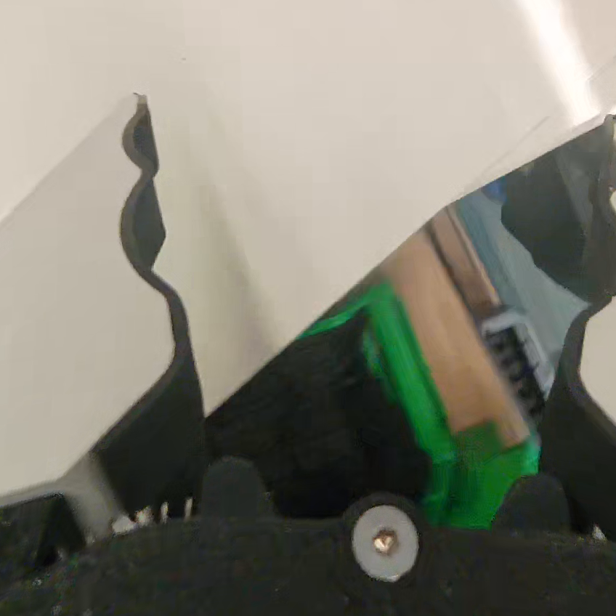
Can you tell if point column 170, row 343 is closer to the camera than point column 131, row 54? Yes.
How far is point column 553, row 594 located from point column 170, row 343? 5.0 cm.
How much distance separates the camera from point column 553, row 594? 5.4 cm.
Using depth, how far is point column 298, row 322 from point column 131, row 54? 12.8 cm.
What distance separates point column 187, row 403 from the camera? 8.1 cm.
